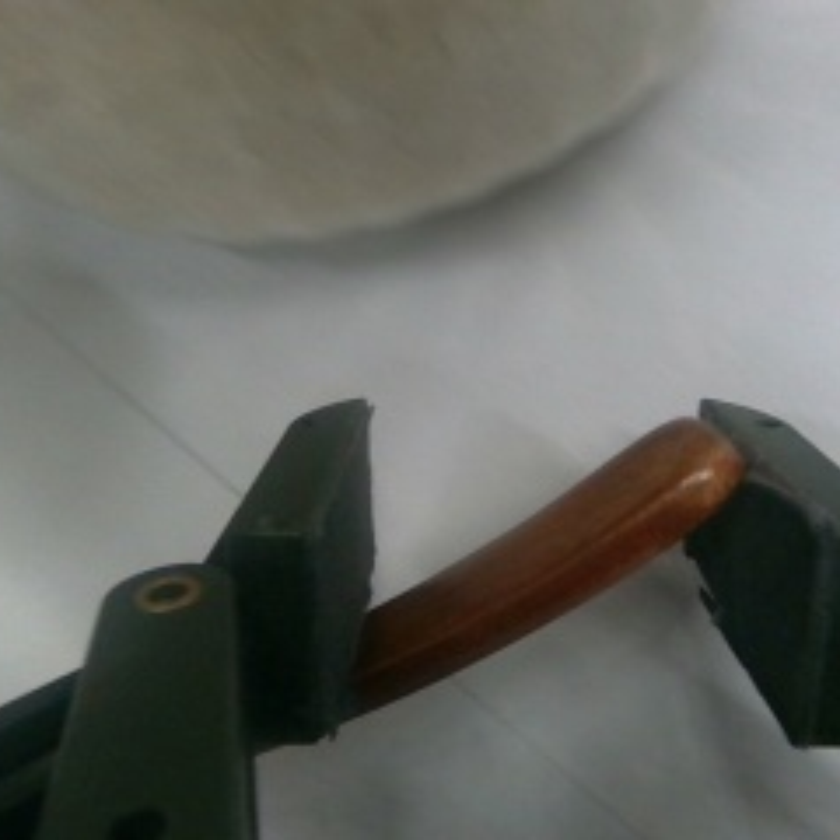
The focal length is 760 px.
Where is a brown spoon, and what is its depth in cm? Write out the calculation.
Location: (547, 558)
Endpoints: (356, 685), (730, 445)
Apparent size = sqrt((730 - 356)^2 + (685 - 445)^2) = 444 px
True size ≈ 4.9 cm
Distance = focal length * true size / apparent size = 760 * 4.9 / 444 = 8.4 cm
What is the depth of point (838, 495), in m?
0.07
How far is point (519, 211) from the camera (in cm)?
13.7
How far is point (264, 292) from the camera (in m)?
0.14
